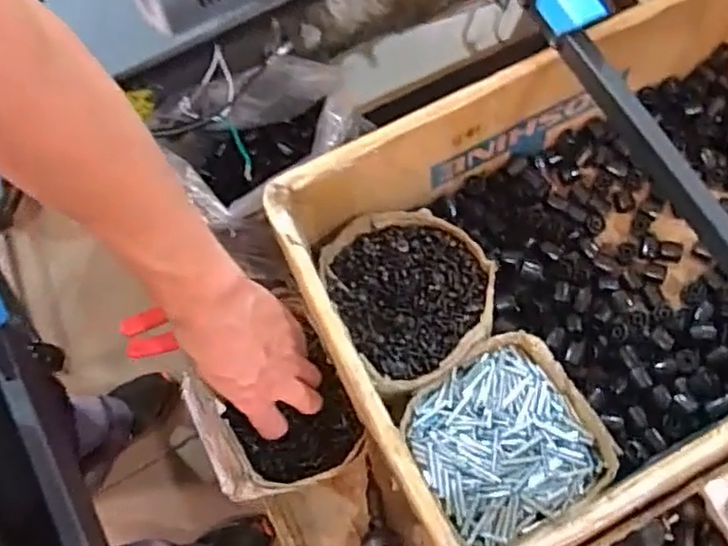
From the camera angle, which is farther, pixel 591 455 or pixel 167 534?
pixel 167 534

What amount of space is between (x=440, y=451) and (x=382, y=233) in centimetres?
21.3

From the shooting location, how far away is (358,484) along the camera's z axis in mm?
675

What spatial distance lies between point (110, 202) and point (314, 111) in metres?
0.29

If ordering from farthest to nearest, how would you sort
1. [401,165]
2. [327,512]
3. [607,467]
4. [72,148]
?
[327,512] > [401,165] > [607,467] > [72,148]

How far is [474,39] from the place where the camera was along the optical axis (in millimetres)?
1007

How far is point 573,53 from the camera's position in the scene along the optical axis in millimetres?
522

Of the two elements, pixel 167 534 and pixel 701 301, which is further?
pixel 167 534

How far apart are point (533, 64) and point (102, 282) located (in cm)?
105.7

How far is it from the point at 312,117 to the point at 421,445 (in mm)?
330

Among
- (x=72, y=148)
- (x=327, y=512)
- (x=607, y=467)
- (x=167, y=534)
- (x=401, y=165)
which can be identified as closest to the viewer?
(x=72, y=148)

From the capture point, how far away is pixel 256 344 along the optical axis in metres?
0.56

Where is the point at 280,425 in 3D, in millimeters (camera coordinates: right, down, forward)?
(-70, 134, 599)

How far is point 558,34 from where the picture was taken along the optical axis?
0.53m

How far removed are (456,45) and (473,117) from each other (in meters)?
0.47

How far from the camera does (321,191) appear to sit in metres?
0.58

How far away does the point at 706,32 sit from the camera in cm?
64.9

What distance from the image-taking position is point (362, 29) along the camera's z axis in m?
0.66

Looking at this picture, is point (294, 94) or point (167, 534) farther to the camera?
point (167, 534)

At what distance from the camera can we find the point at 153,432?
1.37 metres

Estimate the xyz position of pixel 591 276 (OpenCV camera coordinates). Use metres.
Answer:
(0.234, 0.004, 0.668)

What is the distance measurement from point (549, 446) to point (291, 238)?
0.919 feet

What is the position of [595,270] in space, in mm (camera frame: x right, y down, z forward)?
(239, -2, 671)
